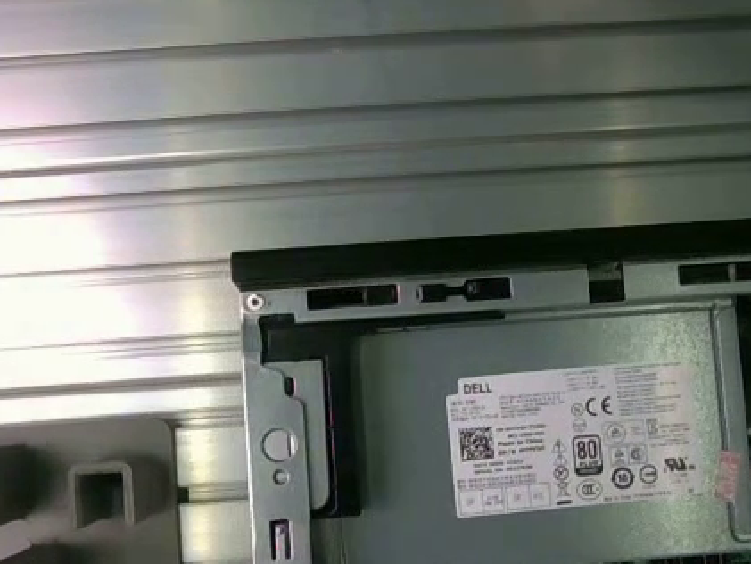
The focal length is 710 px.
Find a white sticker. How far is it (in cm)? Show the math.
Pixel: (580, 438)
Edges: (452, 449), (695, 425)
Span in pixels = √((695 - 452)² + (449 - 425)²) = 244 px
Actual span ≈ 7.6 cm
Distance from the camera = focal length · actual span / span in pixels = 710 · 7.6 / 244 = 22.1 cm
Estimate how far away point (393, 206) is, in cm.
38.1
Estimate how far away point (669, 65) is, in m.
0.388
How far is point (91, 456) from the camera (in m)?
0.367
